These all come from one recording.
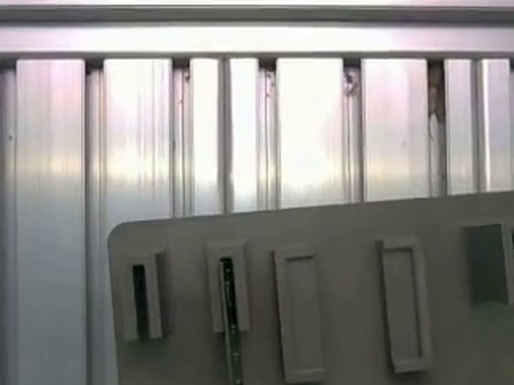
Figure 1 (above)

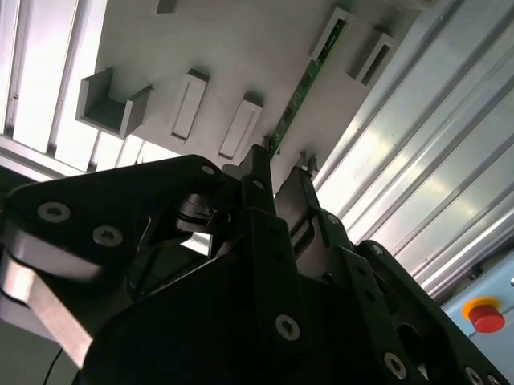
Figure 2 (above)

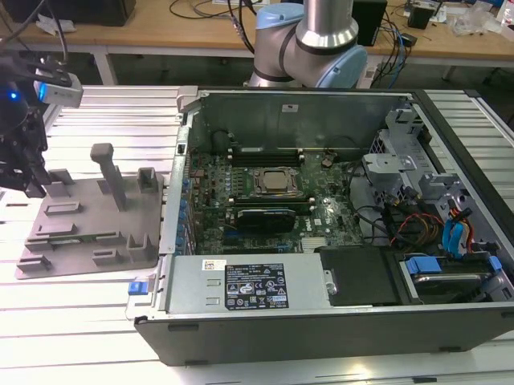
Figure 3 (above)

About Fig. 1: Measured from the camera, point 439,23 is 0.303 m away.
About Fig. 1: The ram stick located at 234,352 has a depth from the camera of 0.273 m.
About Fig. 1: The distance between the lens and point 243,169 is 0.294 m.
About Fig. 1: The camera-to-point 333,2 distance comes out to 0.300 m.
